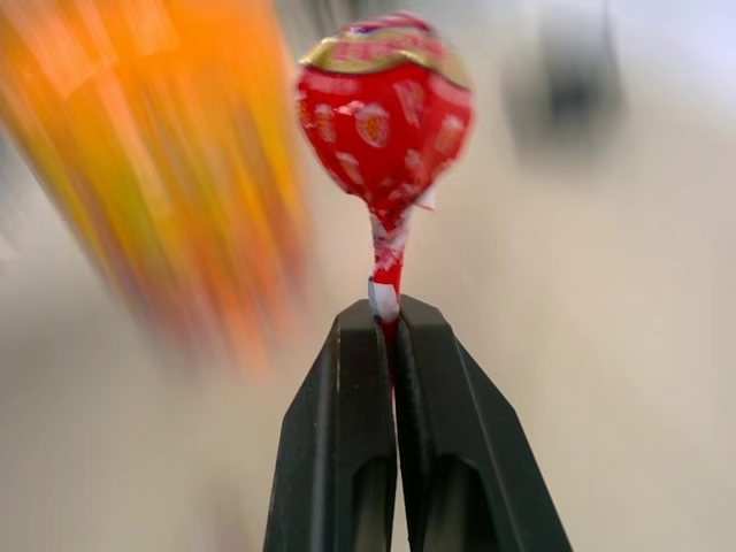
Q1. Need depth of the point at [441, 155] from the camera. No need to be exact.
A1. 78 millimetres

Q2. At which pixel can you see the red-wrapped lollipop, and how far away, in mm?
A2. [385, 128], 74 millimetres

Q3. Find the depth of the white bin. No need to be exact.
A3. Not in this picture

